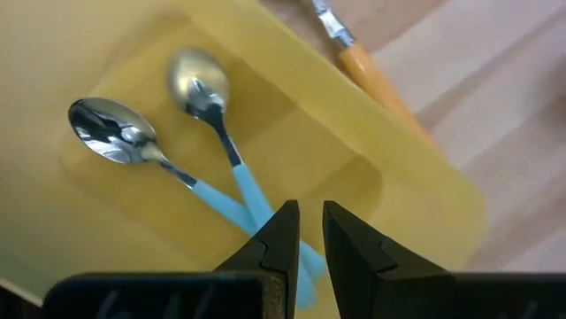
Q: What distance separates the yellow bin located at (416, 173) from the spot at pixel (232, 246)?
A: About 12.1 centimeters.
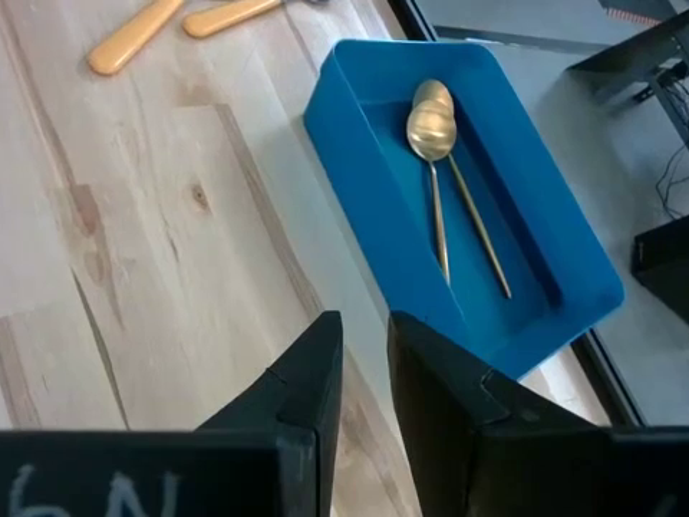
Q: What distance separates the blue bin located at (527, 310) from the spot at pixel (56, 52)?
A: About 40.3 centimeters.
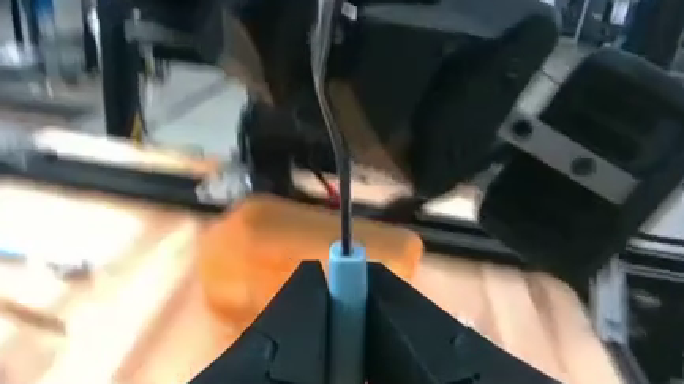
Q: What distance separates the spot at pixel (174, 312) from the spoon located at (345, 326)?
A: About 39.8 centimeters.
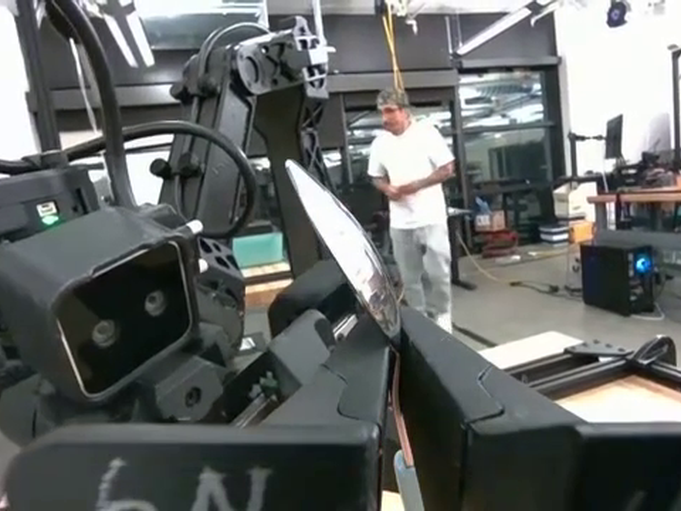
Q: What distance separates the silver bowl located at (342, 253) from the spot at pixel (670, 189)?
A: About 371.9 centimeters.
